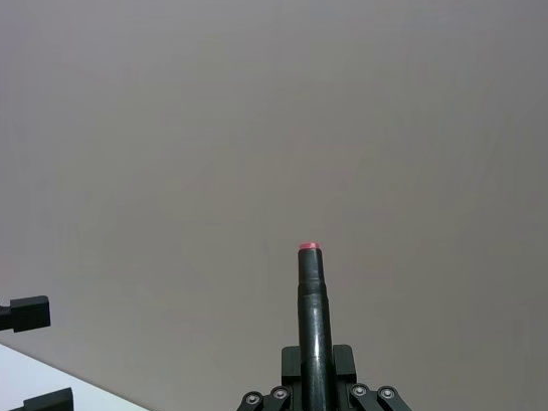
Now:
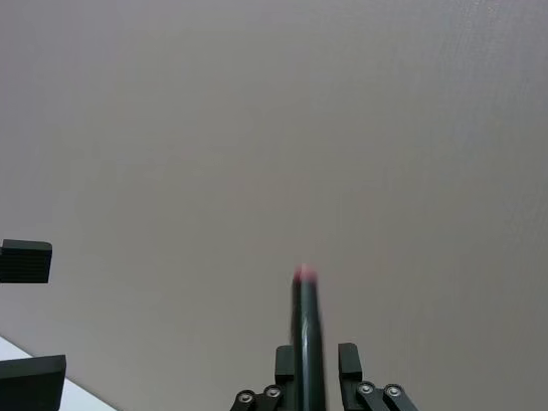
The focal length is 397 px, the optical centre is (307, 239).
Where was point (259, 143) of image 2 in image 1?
[211, 165]
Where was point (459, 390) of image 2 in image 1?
[398, 354]
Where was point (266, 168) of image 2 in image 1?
[220, 187]
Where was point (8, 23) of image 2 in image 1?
out of view
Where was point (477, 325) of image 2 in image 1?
[405, 301]
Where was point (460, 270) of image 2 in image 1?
[387, 258]
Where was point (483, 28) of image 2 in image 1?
[380, 50]
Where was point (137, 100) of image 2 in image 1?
[99, 136]
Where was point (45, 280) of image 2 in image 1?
[48, 324]
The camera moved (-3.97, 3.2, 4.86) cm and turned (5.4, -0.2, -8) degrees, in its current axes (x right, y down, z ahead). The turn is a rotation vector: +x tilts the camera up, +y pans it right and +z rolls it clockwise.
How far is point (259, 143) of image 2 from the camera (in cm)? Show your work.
Same point in image 1: (211, 165)
Lens distortion: small
Corrected for the turn = (211, 165) rotated by (-5.4, 0.2, 8) degrees = (222, 191)
Shift in y = 191 - 143 = 48 px
Pixels from centre = 191 - 239 = -48 px
Depth = (focal length * move down - pixels from centre * move ahead) / shift = (397 * 3.2 - (-48) * 4.86) / 48 = (1270.4 - (-233.28)) / 48 = 1503.68 / 48 = 31.3 cm
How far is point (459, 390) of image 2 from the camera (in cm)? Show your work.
Same point in image 1: (398, 354)
Lens distortion: small
Corrected for the turn = (398, 354) rotated by (-5.4, 0.2, 8) degrees = (382, 408)
Shift in x = 382 - 459 = -77 px
Pixels from centre = 382 - 307 = 75 px
Depth = (focal length * move right - pixels from centre * move ahead) / shift = (397 * (-3.97) - 75 * 4.86) / (-77) = (-1576.09 - 364.5) / (-77) = -1940.59 / (-77) = 25.2 cm
